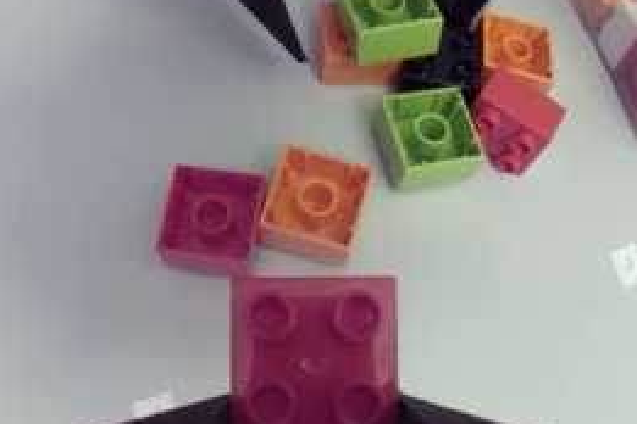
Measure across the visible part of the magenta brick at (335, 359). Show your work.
Actual span ≈ 3.0 cm
Edges: (230, 359), (396, 359)
Apparent span = 396 − 230 = 166 px
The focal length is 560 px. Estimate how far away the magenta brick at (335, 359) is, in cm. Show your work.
Distance from the camera = focal length × actual span / apparent span = 560 × 3.0 / 166 = 10.1 cm
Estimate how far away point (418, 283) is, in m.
0.201
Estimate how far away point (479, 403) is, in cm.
19.0
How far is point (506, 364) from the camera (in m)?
0.195
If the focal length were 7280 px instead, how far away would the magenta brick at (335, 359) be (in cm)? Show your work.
Distance from the camera = focal length × actual span / apparent span = 7280 × 3.0 / 166 = 131.6 cm
